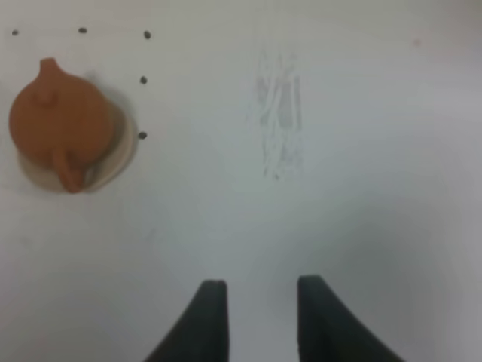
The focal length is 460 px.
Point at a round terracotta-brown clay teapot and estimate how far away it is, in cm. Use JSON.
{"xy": [61, 122], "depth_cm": 37.9}
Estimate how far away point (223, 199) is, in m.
0.42
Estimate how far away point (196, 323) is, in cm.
9.3
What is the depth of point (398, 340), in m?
0.37
